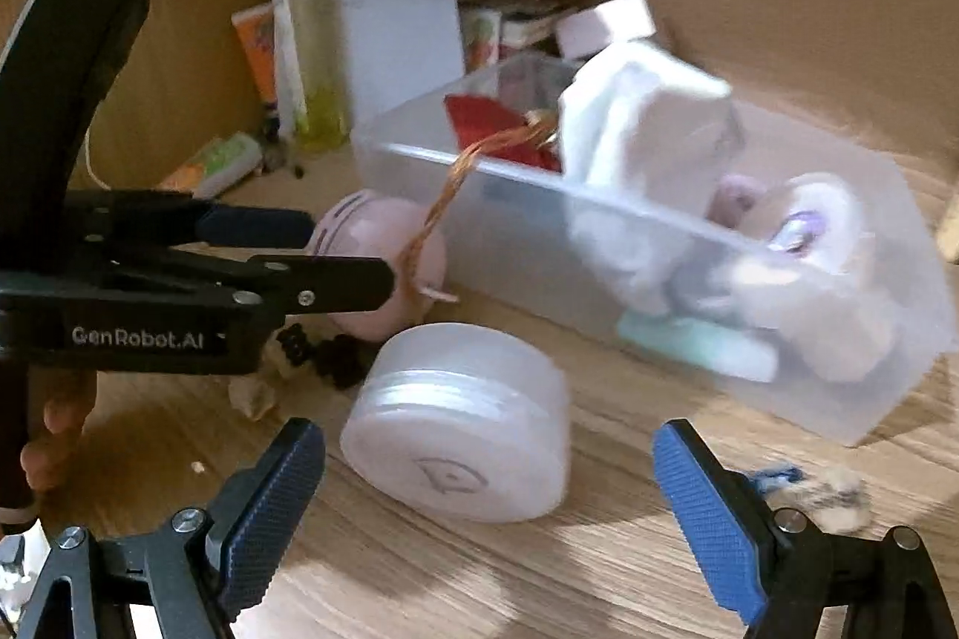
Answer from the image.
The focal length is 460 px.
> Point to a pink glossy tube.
I can't tell, because I don't see any pink glossy tube.
